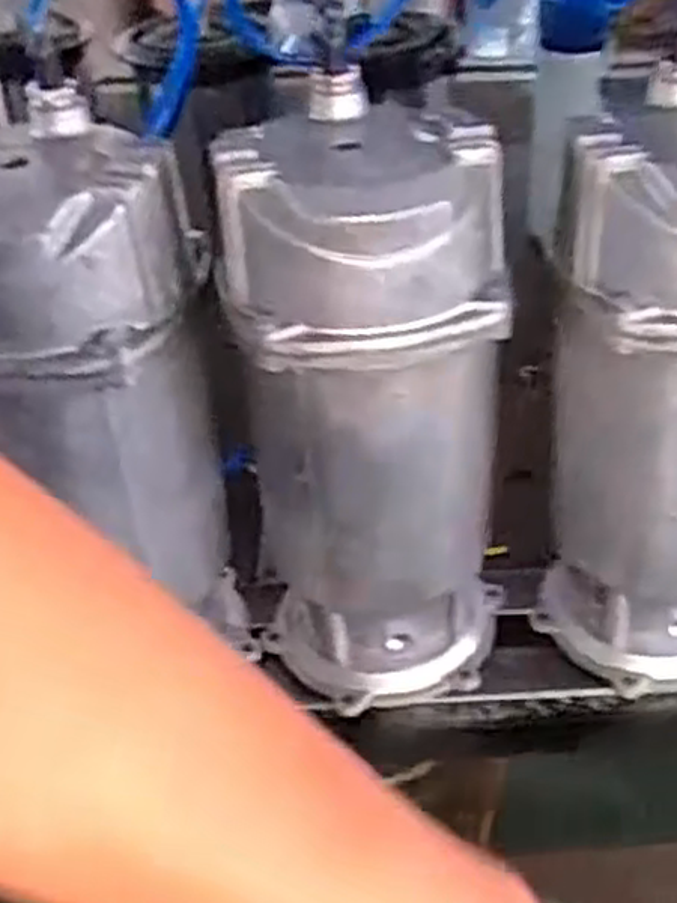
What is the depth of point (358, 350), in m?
0.479
